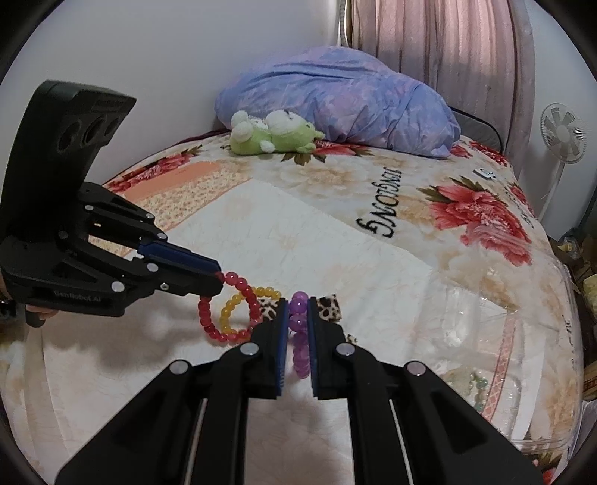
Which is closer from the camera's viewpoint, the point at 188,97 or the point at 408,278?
the point at 408,278

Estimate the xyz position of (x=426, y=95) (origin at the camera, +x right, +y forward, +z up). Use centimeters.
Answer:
(40.4, 51.8, 48.5)

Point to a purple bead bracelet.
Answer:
(300, 335)

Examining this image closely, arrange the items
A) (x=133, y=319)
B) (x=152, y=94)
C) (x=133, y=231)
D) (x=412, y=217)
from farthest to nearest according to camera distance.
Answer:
(x=152, y=94)
(x=412, y=217)
(x=133, y=319)
(x=133, y=231)

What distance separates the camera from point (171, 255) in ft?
0.432

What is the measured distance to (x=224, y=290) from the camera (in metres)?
0.240

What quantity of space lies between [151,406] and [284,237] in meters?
0.259

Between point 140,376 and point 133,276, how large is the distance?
5.24 inches

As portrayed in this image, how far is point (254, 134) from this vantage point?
1.573ft

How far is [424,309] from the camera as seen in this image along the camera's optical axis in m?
0.211

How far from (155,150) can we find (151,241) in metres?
0.695

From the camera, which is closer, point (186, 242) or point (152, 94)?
point (186, 242)

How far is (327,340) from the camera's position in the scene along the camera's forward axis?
0.281 ft

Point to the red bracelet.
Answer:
(231,309)

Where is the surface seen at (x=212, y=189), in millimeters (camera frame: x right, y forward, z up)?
(-157, 387, 108)

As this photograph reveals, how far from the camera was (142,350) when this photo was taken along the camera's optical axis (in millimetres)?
172

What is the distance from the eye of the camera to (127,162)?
0.538 m

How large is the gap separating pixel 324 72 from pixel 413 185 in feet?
1.737

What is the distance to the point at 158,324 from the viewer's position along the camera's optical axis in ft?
0.651
